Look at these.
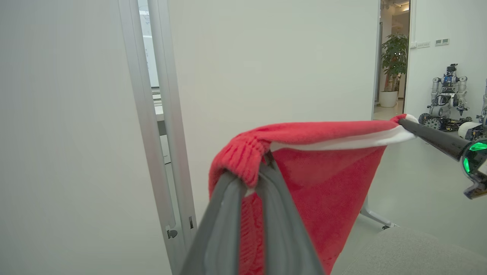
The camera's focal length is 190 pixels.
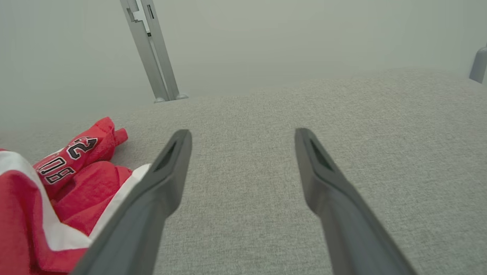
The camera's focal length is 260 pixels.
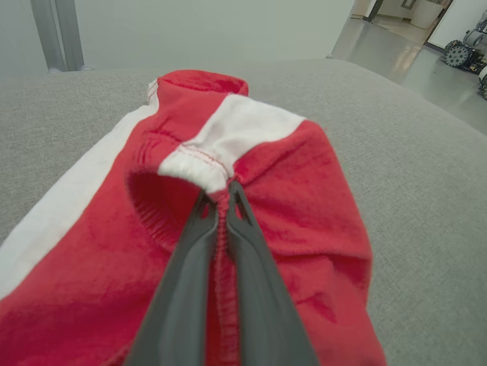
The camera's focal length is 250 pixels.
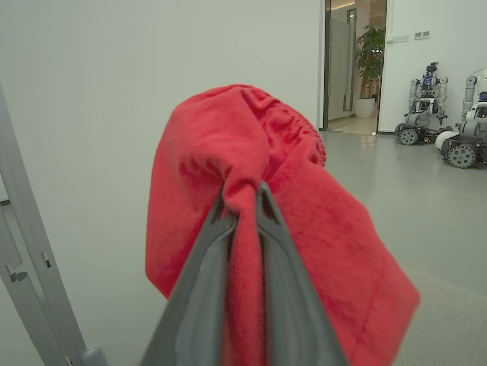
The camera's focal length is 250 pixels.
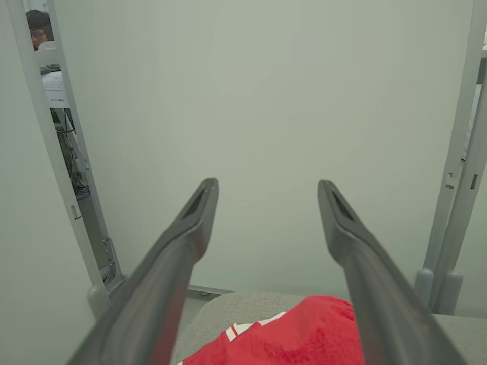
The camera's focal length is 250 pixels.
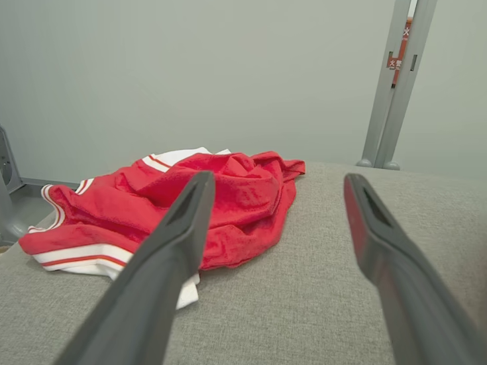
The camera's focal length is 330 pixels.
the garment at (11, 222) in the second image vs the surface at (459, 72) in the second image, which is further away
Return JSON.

{"estimate": "surface at (459, 72) in the second image"}

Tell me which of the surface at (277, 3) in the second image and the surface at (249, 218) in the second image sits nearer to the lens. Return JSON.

{"estimate": "surface at (249, 218) in the second image"}

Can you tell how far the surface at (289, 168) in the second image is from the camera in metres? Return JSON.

{"estimate_m": 0.267}

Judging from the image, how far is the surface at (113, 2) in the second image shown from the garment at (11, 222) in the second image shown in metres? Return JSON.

{"estimate_m": 0.615}

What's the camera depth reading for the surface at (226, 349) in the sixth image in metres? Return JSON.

{"estimate_m": 0.228}

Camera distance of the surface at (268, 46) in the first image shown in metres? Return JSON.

{"estimate_m": 0.507}

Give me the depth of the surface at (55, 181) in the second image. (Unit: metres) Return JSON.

{"estimate_m": 0.244}

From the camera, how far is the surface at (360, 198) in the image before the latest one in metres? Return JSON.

{"estimate_m": 0.582}

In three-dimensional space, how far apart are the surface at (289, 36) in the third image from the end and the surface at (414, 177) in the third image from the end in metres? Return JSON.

{"estimate_m": 2.060}

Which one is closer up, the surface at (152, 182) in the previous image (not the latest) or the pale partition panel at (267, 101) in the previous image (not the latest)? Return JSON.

{"estimate": "pale partition panel at (267, 101) in the previous image (not the latest)"}

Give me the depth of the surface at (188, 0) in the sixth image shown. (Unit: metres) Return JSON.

{"estimate_m": 0.666}

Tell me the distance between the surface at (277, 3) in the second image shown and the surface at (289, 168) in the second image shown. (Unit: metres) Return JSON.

{"estimate_m": 0.531}

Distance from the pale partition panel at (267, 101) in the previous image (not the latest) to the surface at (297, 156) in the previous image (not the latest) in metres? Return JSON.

{"estimate_m": 0.146}

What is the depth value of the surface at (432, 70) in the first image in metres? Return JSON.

{"estimate_m": 2.865}

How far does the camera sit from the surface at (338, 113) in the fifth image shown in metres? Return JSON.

{"estimate_m": 0.530}

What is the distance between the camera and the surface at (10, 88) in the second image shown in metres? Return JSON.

{"estimate_m": 0.726}

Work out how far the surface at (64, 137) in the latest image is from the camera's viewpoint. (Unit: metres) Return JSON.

{"estimate_m": 0.878}

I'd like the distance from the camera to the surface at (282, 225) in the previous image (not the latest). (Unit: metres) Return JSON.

{"estimate_m": 0.668}

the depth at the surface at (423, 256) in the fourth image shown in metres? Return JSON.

{"estimate_m": 1.208}

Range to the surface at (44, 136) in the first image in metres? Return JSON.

{"estimate_m": 0.286}

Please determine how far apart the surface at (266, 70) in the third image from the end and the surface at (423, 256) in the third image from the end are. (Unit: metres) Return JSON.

{"estimate_m": 1.157}

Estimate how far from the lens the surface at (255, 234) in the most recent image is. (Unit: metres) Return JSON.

{"estimate_m": 0.293}

